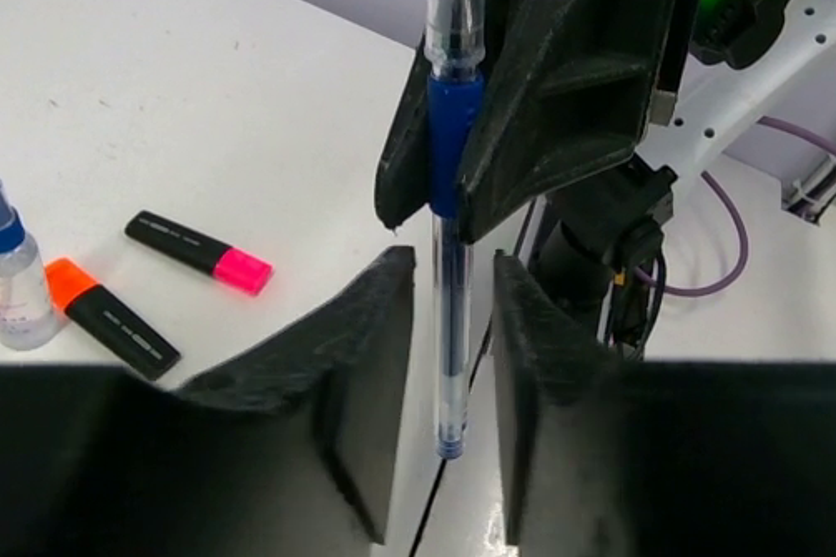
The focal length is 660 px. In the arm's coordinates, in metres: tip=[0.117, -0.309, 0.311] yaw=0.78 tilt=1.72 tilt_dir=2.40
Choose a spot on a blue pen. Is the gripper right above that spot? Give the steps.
Blue pen: at (454, 50)
Where the gripper would land: (448, 266)
Error right in the image ≈ -0.013 m
Error up in the image ≈ 0.003 m
Image right, in the arm's axes = (cos(yaw), sin(yaw)) = (cos(0.78), sin(0.78)) = (0.711, 0.703)
Image up, in the arm's axes = (-sin(yaw), cos(yaw)) = (-0.703, 0.711)
Move = error right · image right + error up · image up = -0.013 · (0.711, 0.703) + 0.003 · (-0.703, 0.711) = (-0.011, -0.007) m
Target = tip + move = (0.117, -0.309) + (-0.011, -0.007) = (0.106, -0.316) m
Distance to move = √((-0.011)² + (-0.007)²) = 0.013 m
Lined up (within 0.02 m)? 0.013 < 0.02, so yes
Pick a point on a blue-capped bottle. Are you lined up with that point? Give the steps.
Blue-capped bottle: at (4, 253)
Where the gripper would land: (448, 266)
Error right in the image ≈ -0.190 m
Error up in the image ≈ 0.128 m
Image right, in the arm's axes = (cos(yaw), sin(yaw)) = (cos(0.78), sin(0.78)) = (0.711, 0.703)
Image up, in the arm's axes = (-sin(yaw), cos(yaw)) = (-0.703, 0.711)
Move = error right · image right + error up · image up = -0.190 · (0.711, 0.703) + 0.128 · (-0.703, 0.711) = (-0.225, -0.043) m
Target = tip + move = (0.117, -0.309) + (-0.225, -0.043) = (-0.108, -0.352) m
Distance to move = √((-0.225)² + (-0.043)²) = 0.229 m
Lined up (within 0.02 m)? 0.229 ≥ 0.02, so no
